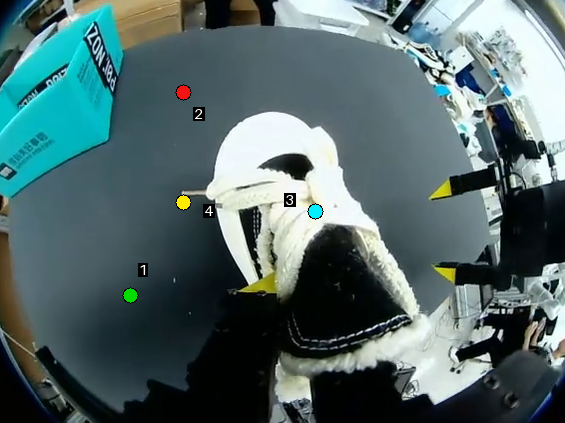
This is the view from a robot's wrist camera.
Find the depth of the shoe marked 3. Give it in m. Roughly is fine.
0.09
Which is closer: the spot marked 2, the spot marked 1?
spot marked 1
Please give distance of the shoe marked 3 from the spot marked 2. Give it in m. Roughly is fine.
0.31
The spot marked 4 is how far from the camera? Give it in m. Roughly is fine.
0.24
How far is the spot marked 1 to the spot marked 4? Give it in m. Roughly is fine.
0.15
